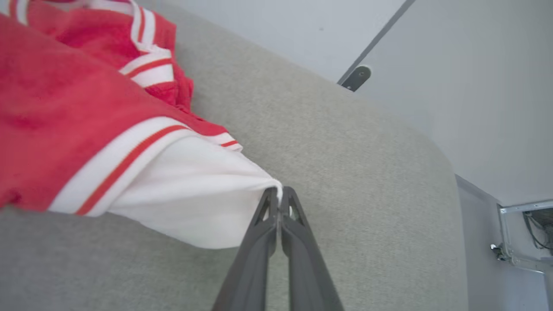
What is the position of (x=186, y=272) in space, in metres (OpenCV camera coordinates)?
(-0.067, 0.092, 0.163)

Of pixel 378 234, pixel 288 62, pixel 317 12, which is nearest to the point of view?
pixel 378 234

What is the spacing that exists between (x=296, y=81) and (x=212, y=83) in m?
0.12

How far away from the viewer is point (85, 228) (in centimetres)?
15.1

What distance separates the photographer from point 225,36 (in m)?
0.29

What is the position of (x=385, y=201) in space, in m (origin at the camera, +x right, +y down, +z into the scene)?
(0.141, 0.061, 0.268)

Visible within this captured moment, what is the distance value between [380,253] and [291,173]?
13.5cm

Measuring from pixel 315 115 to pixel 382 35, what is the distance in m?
0.29

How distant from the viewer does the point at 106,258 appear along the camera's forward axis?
0.489 feet

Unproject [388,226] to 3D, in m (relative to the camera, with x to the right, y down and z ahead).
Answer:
(0.137, 0.087, 0.253)

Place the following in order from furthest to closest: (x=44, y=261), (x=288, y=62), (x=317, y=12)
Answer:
(x=317, y=12) → (x=288, y=62) → (x=44, y=261)

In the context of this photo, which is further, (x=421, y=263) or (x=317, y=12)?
(x=317, y=12)

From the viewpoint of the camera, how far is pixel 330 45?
471 mm

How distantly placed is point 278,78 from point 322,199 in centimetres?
17.0

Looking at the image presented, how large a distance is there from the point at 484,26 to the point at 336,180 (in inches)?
16.13

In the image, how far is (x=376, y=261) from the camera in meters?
0.23

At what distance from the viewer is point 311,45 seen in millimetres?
481

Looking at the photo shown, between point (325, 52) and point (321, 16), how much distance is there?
0.273 ft

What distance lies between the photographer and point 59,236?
144mm

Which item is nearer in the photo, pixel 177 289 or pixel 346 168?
pixel 177 289

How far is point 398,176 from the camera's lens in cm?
29.9

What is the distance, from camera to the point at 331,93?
322 mm

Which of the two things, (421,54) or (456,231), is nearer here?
(456,231)
